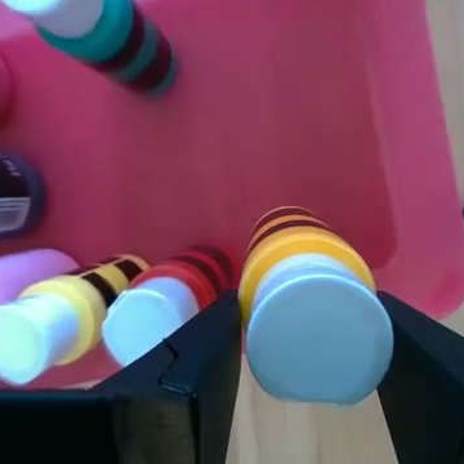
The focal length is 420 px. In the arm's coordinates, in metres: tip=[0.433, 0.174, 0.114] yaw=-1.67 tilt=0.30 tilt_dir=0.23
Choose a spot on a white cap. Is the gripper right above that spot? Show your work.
White cap: at (267, 342)
Spot straight below the gripper: (302, 308)
Error right in the image ≈ -0.005 m
Error up in the image ≈ 0.002 m
Image right, in the arm's axes = (cos(yaw), sin(yaw)) = (cos(-1.67), sin(-1.67)) = (-0.099, -0.995)
Image up, in the arm's axes = (-sin(yaw), cos(yaw)) = (0.995, -0.099)
Move = error right * image right + error up * image up = -0.005 * (-0.099, -0.995) + 0.002 * (0.995, -0.099) = (0.002, 0.005) m
New position = tip + move = (0.433, 0.174) + (0.002, 0.005) = (0.435, 0.179) m
Distance to move = sqrt(0.002^2 + 0.005^2) = 0.005 m
Lined up (within 0.02 m)? 0.005 < 0.02, so yes
